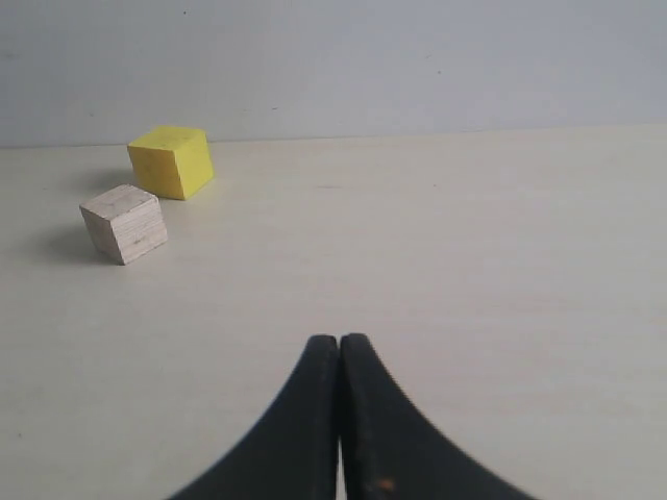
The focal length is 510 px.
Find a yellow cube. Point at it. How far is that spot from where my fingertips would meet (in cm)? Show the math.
Where the fingertips would meet: pixel (338, 373), depth ≈ 12.0 cm
Yellow cube: pixel (172, 164), depth ≈ 54.7 cm
Forward = object depth - fingertip depth = 54.7 - 12.0 = 42.7 cm
Right of the fingertips ≈ -17.0 cm
Down from the fingertips ≈ -10.3 cm
Total distance = sqrt(forward^2 + right^2 + down^2) = sqrt(42.7^2 + (-17.0)^2 + (-10.3)^2) = 47.1 cm
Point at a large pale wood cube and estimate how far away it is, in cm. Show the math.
Location: (123, 218)
Opposite edges: (91, 240), (158, 206)
Apparent size = sqrt((158 - 91)^2 + (240 - 206)^2) = 75 px
Actual size ≈ 7.2 cm
Depth = focal length * actual size / apparent size = 510 * 7.2 / 75 = 49.0 cm
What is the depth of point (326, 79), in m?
0.650
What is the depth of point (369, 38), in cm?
61.8
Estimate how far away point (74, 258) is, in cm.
48.7
